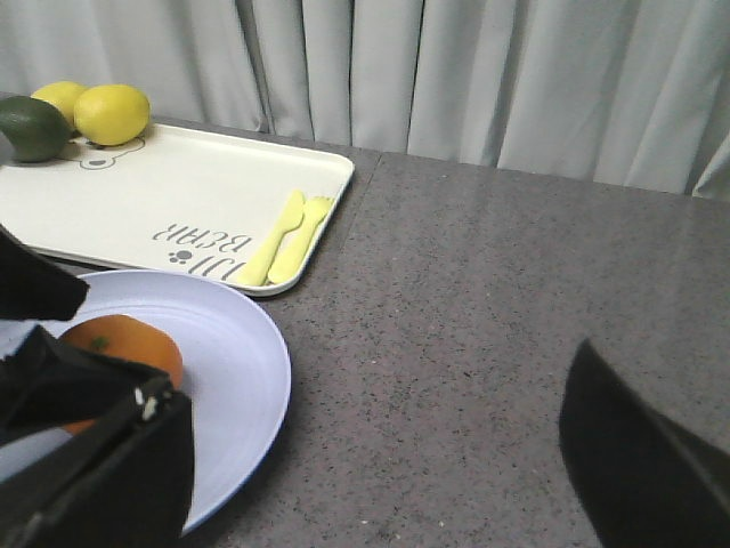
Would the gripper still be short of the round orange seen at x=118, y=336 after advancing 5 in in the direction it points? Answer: yep
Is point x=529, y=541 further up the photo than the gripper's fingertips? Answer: Nope.
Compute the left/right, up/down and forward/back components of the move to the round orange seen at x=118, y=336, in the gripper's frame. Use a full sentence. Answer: The hand-frame displacement from the fingertips to the round orange seen at x=118, y=336 is 143 mm left, 83 mm down and 189 mm forward.
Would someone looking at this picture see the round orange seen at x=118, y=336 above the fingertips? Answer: Yep.
